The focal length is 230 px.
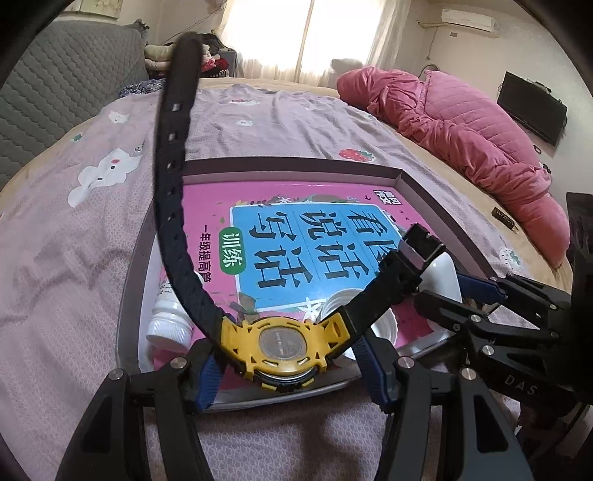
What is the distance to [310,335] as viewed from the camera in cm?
10.4

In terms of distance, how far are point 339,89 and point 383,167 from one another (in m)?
0.909

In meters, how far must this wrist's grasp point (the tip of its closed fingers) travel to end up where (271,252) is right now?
0.063

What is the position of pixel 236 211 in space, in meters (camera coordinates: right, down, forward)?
(-0.054, -0.044, 0.206)

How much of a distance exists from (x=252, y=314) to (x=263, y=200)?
127mm

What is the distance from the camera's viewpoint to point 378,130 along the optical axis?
0.503m

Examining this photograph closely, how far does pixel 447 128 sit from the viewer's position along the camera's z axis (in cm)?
54.9

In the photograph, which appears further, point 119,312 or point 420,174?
point 420,174

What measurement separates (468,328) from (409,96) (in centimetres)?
95.1

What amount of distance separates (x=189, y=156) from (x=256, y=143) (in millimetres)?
111

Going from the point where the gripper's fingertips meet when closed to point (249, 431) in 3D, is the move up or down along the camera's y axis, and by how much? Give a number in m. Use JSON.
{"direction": "down", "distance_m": 0.058}

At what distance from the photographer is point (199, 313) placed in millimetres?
74

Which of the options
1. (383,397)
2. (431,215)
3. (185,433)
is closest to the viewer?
(185,433)

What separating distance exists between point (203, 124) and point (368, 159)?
33.1cm

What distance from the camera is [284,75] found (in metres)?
2.007

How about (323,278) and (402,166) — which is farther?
(402,166)

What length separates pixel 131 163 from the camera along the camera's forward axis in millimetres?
251

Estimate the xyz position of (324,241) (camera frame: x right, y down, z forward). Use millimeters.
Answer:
(26, -14, 194)

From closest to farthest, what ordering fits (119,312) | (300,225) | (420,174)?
1. (119,312)
2. (300,225)
3. (420,174)

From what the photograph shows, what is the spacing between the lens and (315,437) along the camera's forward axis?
9.9 cm

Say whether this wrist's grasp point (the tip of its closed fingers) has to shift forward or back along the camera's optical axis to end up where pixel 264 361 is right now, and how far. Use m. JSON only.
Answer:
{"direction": "back", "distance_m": 0.039}

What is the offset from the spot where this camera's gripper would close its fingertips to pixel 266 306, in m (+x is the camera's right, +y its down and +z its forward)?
(-0.017, -0.003, 0.014)

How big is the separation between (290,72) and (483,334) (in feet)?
9.482

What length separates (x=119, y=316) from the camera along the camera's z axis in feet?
0.297

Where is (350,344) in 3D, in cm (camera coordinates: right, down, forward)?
(2.6, 4.0, 9.7)

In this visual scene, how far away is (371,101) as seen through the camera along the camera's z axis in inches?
28.84

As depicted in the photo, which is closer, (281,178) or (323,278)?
(323,278)
